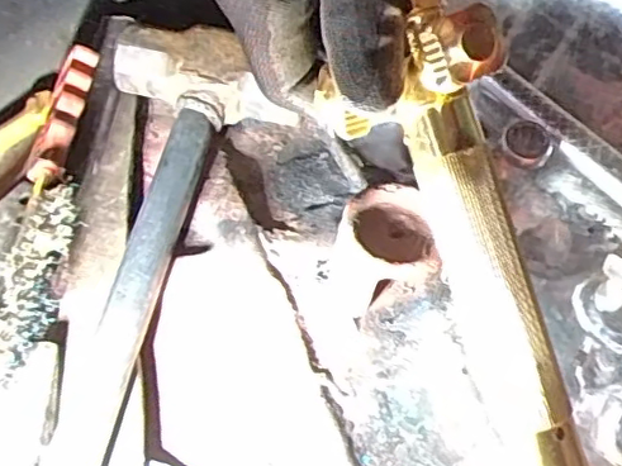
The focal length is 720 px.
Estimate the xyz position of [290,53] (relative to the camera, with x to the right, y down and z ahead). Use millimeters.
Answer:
(-7, -64, 255)

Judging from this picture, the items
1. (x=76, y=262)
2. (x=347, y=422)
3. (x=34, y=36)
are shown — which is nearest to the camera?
(x=347, y=422)

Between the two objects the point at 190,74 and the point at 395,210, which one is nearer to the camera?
the point at 395,210

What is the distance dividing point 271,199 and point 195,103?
0.08m

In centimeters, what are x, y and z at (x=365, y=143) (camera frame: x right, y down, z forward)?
(3.5, -5.8, 46.9)

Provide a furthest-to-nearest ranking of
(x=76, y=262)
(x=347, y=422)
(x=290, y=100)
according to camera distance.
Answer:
(x=76, y=262) > (x=347, y=422) > (x=290, y=100)

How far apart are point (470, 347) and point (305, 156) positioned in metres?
0.17

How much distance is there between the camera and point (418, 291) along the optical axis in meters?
0.40

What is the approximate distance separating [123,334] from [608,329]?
0.26 metres

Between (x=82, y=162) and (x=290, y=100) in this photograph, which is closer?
(x=290, y=100)

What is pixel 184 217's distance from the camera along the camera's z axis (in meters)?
0.43

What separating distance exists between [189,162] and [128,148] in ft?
0.21

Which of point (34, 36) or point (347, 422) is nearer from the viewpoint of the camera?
point (347, 422)

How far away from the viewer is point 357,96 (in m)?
0.24

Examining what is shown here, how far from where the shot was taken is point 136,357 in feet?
1.25

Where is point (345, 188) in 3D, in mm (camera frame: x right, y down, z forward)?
(21, -28, 444)

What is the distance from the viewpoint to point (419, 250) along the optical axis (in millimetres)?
356

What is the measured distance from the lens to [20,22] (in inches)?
19.69

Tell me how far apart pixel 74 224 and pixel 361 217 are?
0.572 ft

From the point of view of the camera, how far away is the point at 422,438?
0.37 m

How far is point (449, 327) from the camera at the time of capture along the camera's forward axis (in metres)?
0.39

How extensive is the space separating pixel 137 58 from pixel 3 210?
0.427 feet

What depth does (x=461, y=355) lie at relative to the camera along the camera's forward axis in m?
0.38
